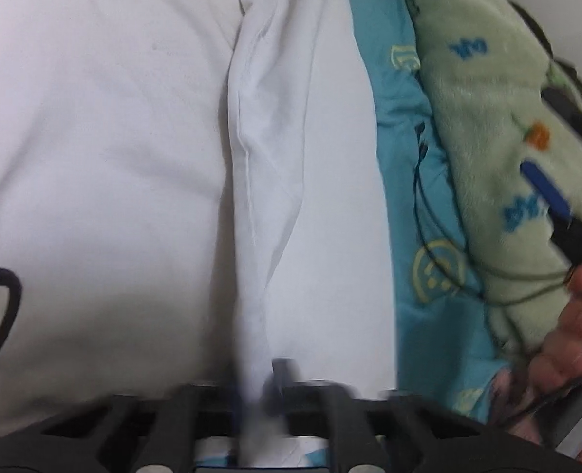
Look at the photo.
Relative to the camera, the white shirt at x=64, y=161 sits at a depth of 12.3 centimetres.
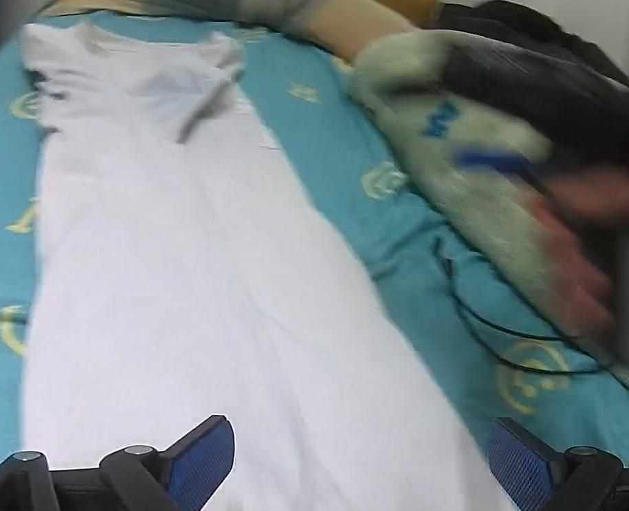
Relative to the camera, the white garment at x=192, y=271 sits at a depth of 35.6 centimetres.
